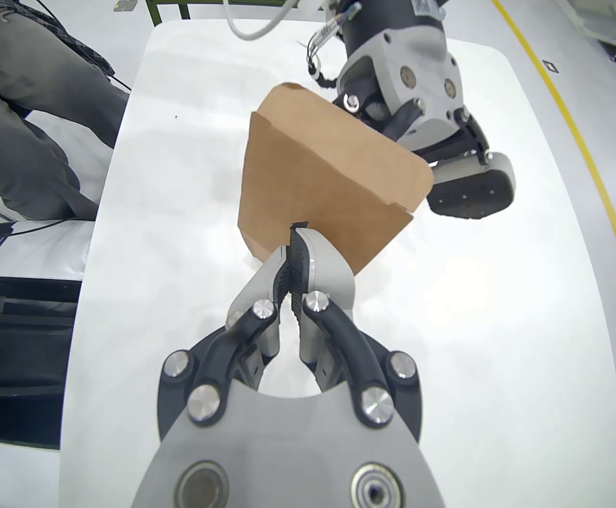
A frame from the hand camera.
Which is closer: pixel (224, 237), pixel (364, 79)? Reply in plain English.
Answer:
Pixel (364, 79) is the nearer one.
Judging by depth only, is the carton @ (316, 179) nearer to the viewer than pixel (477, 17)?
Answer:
Yes.
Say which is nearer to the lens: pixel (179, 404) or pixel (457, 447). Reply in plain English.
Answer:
Should be pixel (179, 404).
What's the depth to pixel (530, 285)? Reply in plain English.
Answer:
The depth is 24.3 cm.
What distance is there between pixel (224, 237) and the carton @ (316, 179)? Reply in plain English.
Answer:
16.6 cm or so.
